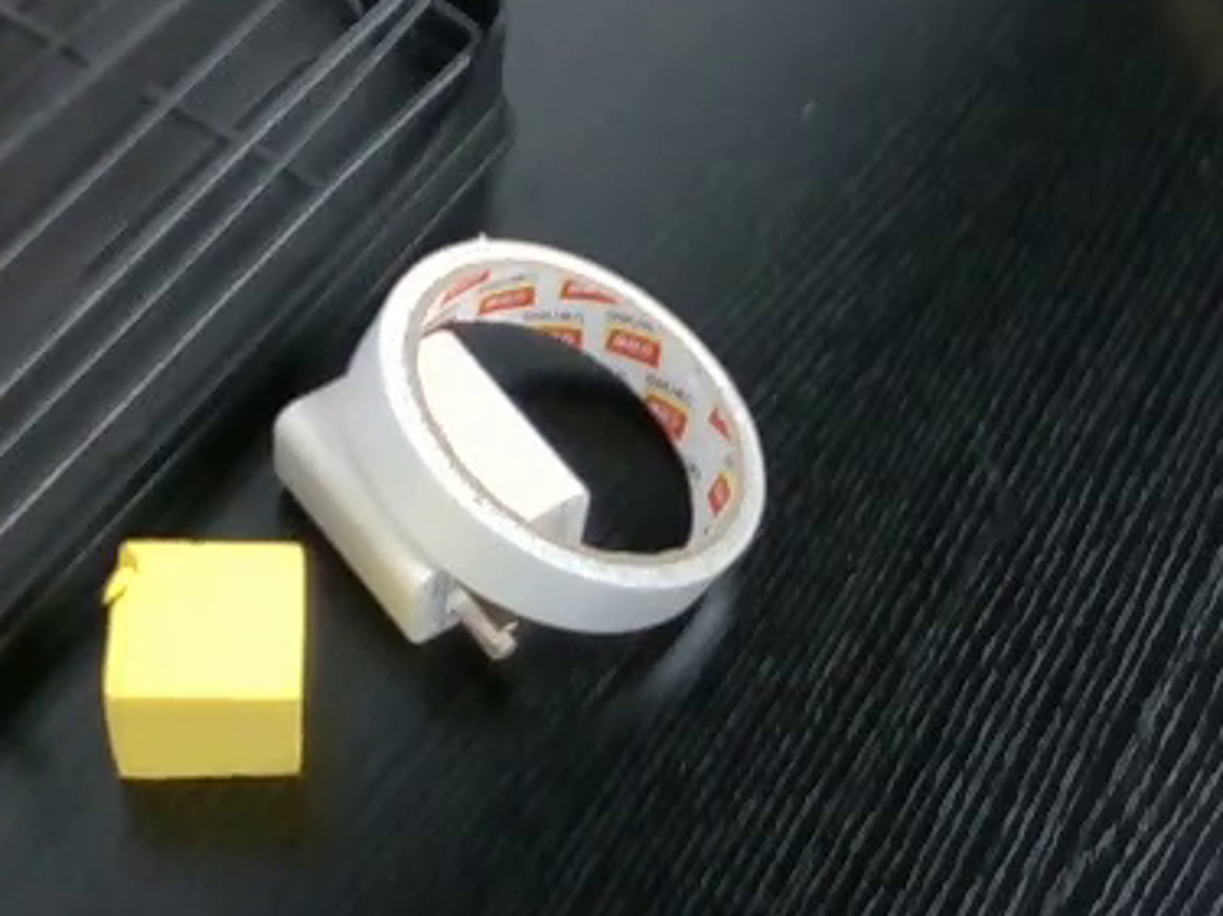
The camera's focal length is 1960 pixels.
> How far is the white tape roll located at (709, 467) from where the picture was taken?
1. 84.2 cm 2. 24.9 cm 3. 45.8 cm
3.
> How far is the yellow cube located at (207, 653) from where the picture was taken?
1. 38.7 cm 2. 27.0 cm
1.
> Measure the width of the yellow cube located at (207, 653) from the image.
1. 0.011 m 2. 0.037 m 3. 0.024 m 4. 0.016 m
2.
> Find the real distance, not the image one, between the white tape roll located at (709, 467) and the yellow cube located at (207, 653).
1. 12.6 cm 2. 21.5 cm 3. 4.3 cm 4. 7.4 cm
1.
